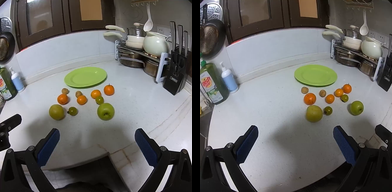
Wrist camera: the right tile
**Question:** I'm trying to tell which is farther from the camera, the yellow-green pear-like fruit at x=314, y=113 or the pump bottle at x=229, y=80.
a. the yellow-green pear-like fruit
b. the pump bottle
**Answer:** b

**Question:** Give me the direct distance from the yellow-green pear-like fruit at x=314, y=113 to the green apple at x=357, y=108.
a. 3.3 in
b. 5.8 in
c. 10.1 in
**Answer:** b

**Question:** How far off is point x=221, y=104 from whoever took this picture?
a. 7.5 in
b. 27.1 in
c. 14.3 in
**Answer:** c

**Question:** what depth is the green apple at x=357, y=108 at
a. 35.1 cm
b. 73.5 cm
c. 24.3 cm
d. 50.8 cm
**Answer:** c

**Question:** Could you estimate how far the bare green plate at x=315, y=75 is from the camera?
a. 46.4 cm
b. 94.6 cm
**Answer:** a

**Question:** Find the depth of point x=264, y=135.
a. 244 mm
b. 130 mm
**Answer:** a

